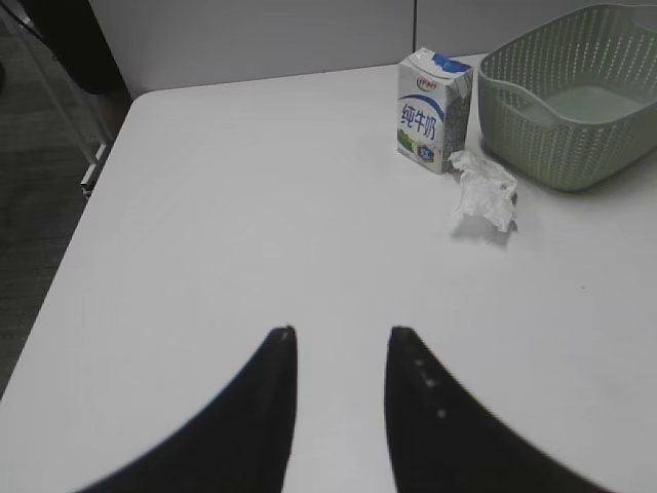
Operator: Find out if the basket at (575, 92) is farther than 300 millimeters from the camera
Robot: Yes.
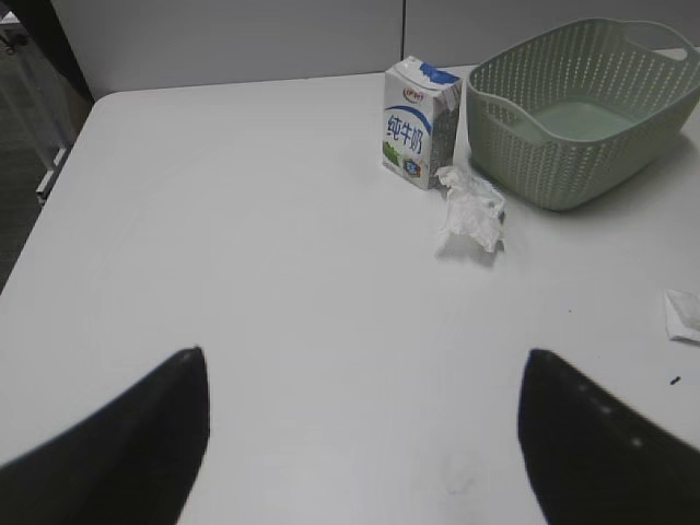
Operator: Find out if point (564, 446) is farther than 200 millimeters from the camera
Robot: No.
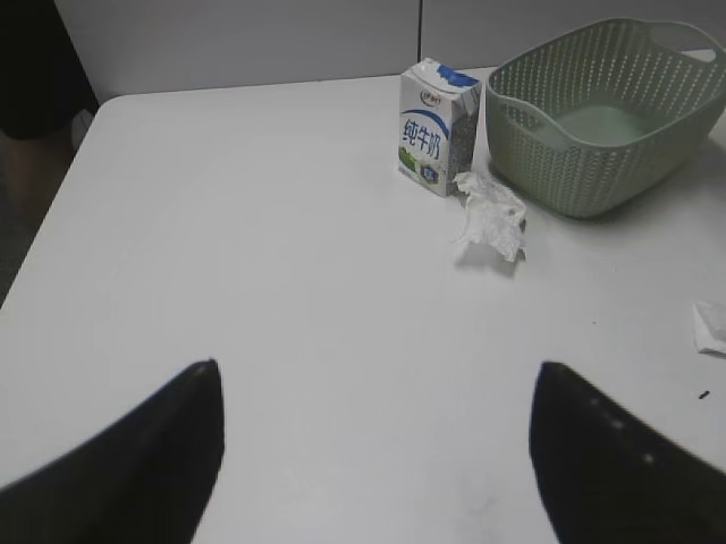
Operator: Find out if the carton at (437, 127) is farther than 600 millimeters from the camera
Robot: No.
